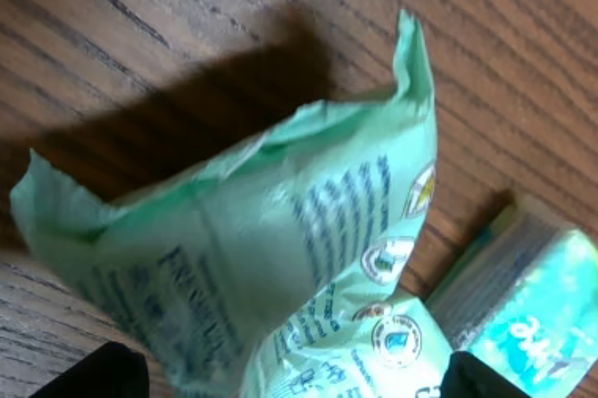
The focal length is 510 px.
Which way must you shift to be aligned with the teal packet @ <534, 302>: left or right? Answer: Right.
How far does the hand have to reach forward to get level with the teal packet @ <534, 302> (mm)? Answer: 39 mm.
